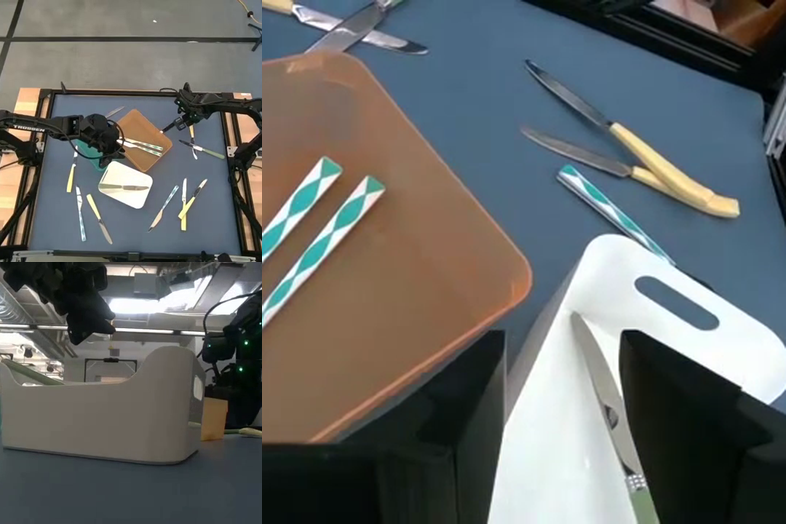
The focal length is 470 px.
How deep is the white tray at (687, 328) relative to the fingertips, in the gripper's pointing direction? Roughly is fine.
163 millimetres along the approach axis.
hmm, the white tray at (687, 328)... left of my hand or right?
Right, as far as I can tell.
